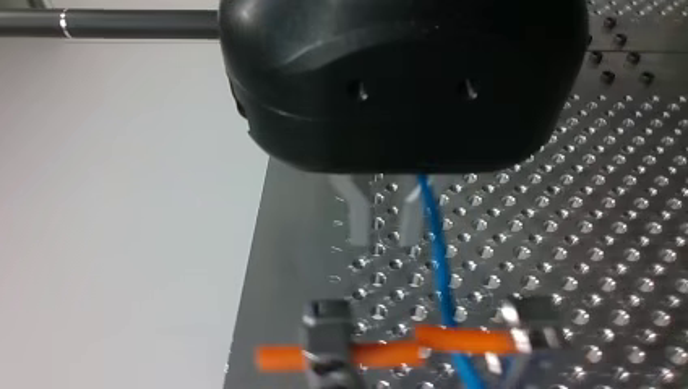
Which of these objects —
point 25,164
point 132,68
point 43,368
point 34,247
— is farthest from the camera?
point 132,68

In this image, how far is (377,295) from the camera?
25.8cm

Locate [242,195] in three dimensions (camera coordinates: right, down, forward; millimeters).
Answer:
(-70, -10, 323)

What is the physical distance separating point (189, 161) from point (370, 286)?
0.172 meters

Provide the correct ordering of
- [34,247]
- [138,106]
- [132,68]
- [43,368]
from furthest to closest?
1. [132,68]
2. [138,106]
3. [34,247]
4. [43,368]

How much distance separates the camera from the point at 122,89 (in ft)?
1.401

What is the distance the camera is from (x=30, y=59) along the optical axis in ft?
1.551

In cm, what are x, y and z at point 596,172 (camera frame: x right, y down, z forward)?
(15.9, -2.4, 31.9)

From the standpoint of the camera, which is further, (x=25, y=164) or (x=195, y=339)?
(x=25, y=164)

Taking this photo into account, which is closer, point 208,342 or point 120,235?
point 208,342

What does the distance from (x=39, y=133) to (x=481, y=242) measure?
1.111 ft

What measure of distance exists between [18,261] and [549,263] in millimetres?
303

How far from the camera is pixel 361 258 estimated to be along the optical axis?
27.5cm

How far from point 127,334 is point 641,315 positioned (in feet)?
0.853

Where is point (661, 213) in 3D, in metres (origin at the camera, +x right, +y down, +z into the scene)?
(0.187, 0.002, 0.296)

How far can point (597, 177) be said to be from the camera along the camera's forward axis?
1.043 ft

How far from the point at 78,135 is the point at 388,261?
265 mm

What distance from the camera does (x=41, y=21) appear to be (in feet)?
1.711

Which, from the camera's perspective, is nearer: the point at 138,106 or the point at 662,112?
the point at 662,112

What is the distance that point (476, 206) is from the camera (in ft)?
0.984

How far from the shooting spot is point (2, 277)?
28.0cm

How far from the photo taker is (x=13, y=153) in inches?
14.35

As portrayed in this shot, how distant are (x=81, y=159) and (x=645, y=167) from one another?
0.386 meters
